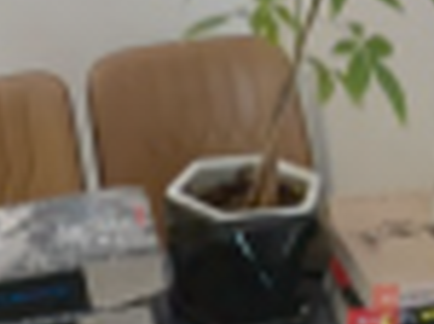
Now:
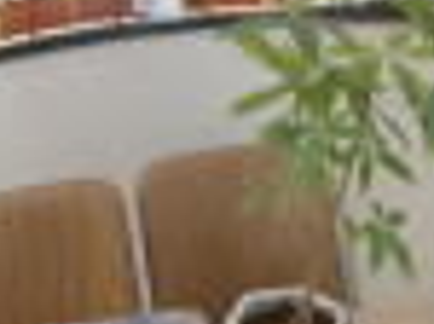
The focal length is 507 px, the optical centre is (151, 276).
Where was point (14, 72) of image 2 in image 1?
out of view
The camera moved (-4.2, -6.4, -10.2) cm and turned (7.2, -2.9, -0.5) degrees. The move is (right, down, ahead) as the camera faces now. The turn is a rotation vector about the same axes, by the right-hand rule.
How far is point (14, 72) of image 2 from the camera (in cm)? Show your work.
Match in image 1: out of view, so can't triangulate
Depth ≈ 136.9 cm
